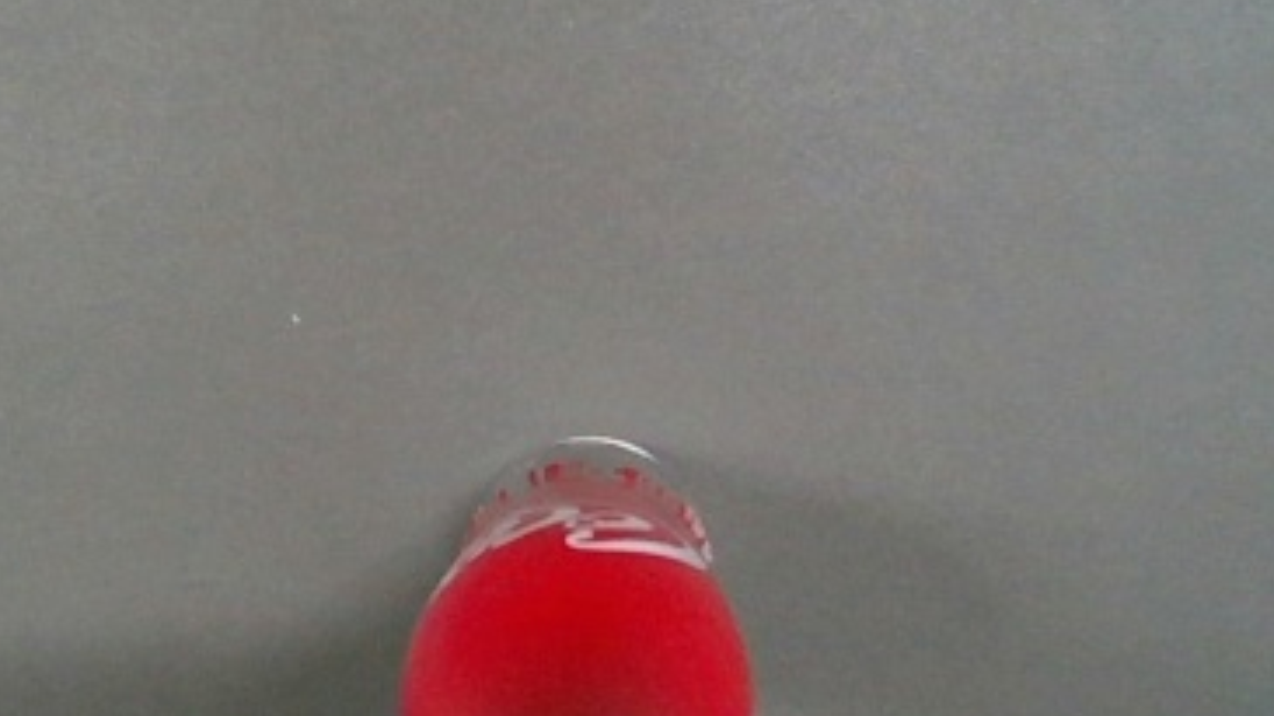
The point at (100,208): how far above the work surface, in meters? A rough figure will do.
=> 0.00 meters
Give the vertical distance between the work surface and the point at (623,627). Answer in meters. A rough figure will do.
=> 0.11 meters
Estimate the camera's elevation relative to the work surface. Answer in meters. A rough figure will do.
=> 0.29 meters
